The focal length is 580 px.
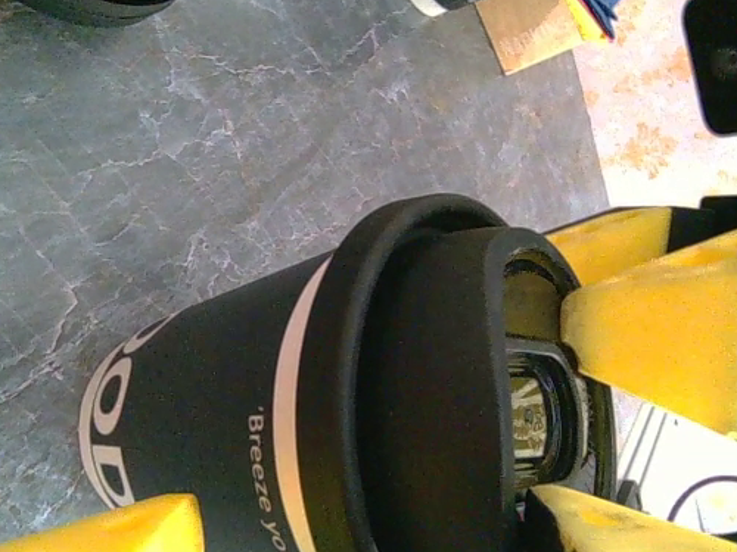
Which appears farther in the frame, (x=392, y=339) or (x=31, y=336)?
(x=31, y=336)

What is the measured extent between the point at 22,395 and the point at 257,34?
16.5 centimetres

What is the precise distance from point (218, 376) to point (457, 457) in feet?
0.160

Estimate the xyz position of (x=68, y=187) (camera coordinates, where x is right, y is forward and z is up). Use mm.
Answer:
(-87, 165, 25)

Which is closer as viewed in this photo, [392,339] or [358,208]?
[392,339]

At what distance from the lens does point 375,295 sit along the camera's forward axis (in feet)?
0.308

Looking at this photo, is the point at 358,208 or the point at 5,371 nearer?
the point at 5,371

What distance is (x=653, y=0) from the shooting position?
590 millimetres

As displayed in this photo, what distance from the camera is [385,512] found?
84 mm

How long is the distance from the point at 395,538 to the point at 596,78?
65.1 cm

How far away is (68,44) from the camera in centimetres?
17.3

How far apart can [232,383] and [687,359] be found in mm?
85

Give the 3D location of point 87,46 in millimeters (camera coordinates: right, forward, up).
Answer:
(-86, 178, 70)

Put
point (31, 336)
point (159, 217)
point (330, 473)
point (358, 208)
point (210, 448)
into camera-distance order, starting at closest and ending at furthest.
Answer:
1. point (330, 473)
2. point (210, 448)
3. point (31, 336)
4. point (159, 217)
5. point (358, 208)

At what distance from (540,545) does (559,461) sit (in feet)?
0.145

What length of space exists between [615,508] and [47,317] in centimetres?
14.4

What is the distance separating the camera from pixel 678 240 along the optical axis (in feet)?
0.569

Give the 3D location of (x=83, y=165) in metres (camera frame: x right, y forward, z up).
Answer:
(-0.084, 0.170, 0.033)

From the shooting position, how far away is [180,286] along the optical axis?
18.9 centimetres

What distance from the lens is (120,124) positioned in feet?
0.597

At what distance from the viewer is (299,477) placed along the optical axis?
0.084 m

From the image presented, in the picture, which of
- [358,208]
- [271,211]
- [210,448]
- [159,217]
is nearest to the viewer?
[210,448]

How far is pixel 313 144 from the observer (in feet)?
0.834
